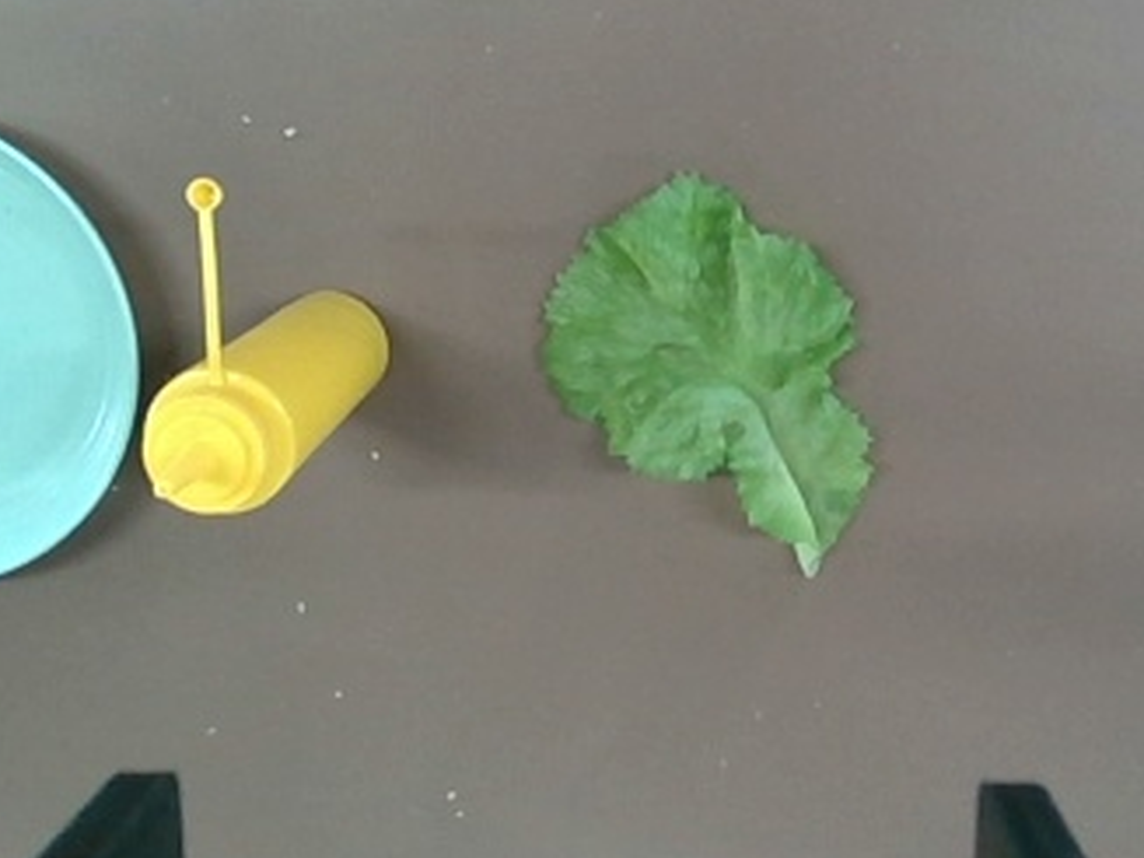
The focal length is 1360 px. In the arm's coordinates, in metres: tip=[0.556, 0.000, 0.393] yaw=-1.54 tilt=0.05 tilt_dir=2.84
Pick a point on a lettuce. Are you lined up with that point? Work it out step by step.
Lettuce: pixel (697, 330)
Where the gripper would land: (659, 313)
Offset right in the picture ≈ 0.015 m
Offset up in the picture ≈ -0.007 m
Picture right, in the arm's axes = (cos(yaw), sin(yaw)) = (cos(-1.54), sin(-1.54)) = (0.031, -1.000)
Picture up, in the arm's axes = (-sin(yaw), cos(yaw)) = (1.000, 0.031)
Move = offset right × picture right + offset up × picture up = 0.015 × (0.031, -1.000) + (-0.007) × (1.000, 0.031) = (-0.007, -0.015) m
Goal = tip + move = (0.556, 0.000) + (-0.007, -0.015) = (0.549, -0.015) m
Distance to move = √((-0.007)² + (-0.015)²) = 0.017 m
Lined up (within 0.02 m)? 0.017 < 0.02, so yes
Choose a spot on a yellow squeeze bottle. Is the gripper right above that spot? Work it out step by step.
Yellow squeeze bottle: pixel (239, 418)
Where the gripper would land: (659, 313)
Offset right in the picture ≈ -0.125 m
Offset up in the picture ≈ -0.009 m
Picture right, in the arm's axes = (cos(yaw), sin(yaw)) = (cos(-1.54), sin(-1.54)) = (0.031, -1.000)
Picture up, in the arm's axes = (-sin(yaw), cos(yaw)) = (1.000, 0.031)
Move = offset right × picture right + offset up × picture up = -0.125 × (0.031, -1.000) + (-0.009) × (1.000, 0.031) = (-0.013, 0.125) m
Goal = tip + move = (0.556, 0.000) + (-0.013, 0.125) = (0.543, 0.125) m
Distance to move = √((-0.013)² + 0.125²) = 0.126 m
Lined up (within 0.02 m)? 0.126 ≥ 0.02, so no
